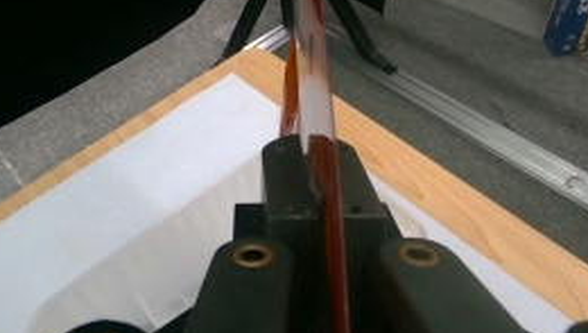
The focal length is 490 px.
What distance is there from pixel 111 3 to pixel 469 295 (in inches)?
51.84

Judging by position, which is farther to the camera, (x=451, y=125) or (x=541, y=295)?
(x=451, y=125)

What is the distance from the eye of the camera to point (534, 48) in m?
1.497

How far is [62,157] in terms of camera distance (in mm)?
1313

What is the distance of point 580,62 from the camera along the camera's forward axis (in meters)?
1.451

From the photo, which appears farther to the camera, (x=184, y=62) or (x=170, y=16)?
(x=184, y=62)

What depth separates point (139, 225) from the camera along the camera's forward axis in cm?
44.2

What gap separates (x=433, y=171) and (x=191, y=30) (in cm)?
129.4

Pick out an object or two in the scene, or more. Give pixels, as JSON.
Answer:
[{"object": "thin red film", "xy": [335, 229]}]

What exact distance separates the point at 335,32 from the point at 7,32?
3.118ft

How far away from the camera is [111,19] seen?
1.242m

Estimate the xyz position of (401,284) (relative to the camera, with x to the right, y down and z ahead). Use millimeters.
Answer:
(14, 16, 67)

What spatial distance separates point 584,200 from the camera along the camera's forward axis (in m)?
1.176

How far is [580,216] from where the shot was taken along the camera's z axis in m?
1.162

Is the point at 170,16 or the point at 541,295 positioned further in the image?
the point at 170,16

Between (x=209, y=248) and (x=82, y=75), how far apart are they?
42.61 inches

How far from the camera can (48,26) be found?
3.689 feet

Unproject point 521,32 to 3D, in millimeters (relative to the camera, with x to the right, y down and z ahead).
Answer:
(698, -413, 1542)
